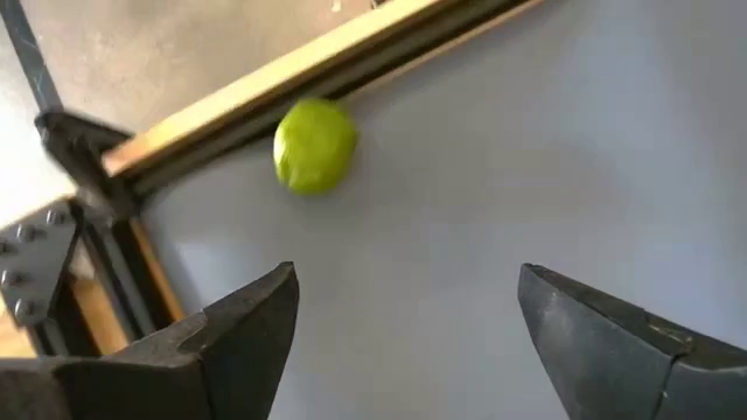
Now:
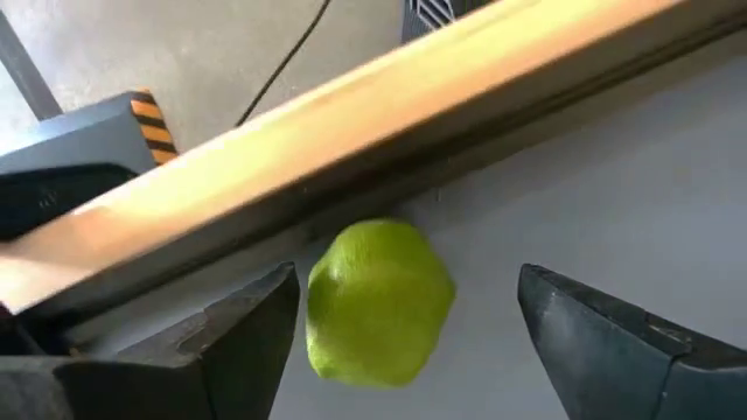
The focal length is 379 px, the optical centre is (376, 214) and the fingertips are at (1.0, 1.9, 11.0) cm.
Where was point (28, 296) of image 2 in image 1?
[120, 166]
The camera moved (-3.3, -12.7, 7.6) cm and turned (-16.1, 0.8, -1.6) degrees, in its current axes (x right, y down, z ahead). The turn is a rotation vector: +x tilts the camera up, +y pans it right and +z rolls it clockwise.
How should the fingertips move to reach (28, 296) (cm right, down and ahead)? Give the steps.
Match in image 1: (120, 166)
Lens distortion: small
Without the rotation = (120, 166) rotated by (16.1, -0.8, 1.6) degrees = (93, 41)
Shift in y = 41 - 296 = -255 px
Pixels from centre = 41 - 214 = -173 px
Depth = (focal length * move down - pixels from centre * move ahead) / shift = (379 * (-12.7) - (-173) * 7.6) / (-255) = (-4813.3 - (-1314.8)) / (-255) = -3498.5 / (-255) = 13.7 cm
Right of the camera: about -12.8 cm
Down from the camera: about 3.0 cm
From the fingertips = (right, down, depth) - fingertips = (-12.8, 3.0, 13.7) - (1.0, 1.9, 11.0) = (-13.8, 1.1, 2.7) cm
Would closing now pinch that exact spot? no
